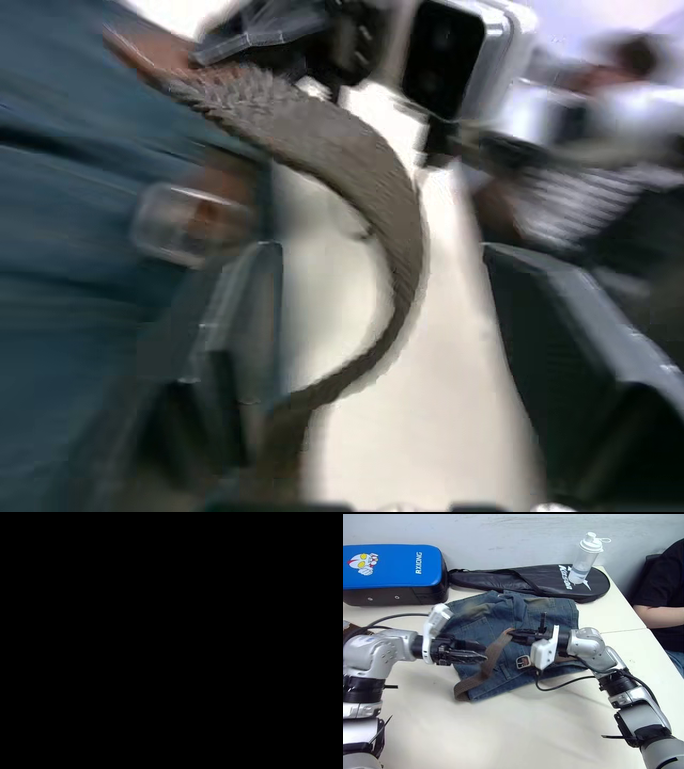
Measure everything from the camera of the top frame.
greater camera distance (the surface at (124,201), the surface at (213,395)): surface at (124,201)
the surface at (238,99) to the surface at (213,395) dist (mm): 64
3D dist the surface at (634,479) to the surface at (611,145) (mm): 272
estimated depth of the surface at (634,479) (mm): 59
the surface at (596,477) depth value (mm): 63
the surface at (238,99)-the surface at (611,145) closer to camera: surface at (238,99)
